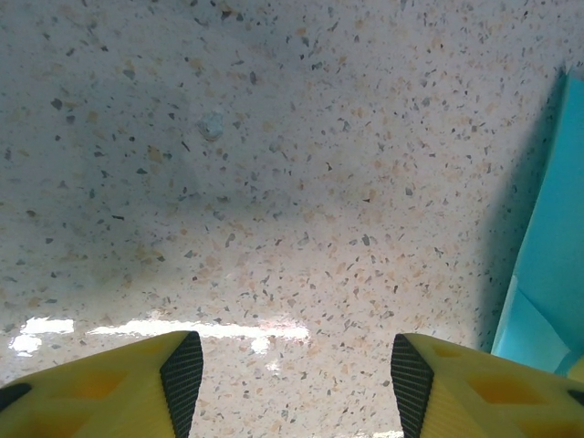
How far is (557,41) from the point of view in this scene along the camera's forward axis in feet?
0.511

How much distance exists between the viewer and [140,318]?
0.113 metres

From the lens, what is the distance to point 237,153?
0.371 ft

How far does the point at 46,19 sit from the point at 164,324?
0.091 metres

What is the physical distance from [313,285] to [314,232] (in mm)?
21

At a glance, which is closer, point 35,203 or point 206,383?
point 35,203

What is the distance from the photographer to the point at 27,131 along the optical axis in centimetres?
9.1

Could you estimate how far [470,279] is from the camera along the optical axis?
0.171m

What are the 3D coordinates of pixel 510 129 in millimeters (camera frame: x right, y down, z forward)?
(98, -40, 157)

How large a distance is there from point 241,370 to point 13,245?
0.276ft

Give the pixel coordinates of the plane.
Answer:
(552, 275)

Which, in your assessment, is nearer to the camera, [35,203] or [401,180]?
[35,203]

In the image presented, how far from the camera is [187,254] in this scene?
0.114 meters

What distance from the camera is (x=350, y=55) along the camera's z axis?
12.0 cm

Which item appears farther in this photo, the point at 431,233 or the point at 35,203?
the point at 431,233

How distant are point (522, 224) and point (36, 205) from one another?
0.202 metres

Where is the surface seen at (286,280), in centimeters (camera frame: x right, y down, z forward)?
(-0.2, 2.3, 13.1)

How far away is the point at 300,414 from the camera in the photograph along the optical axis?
0.149 metres
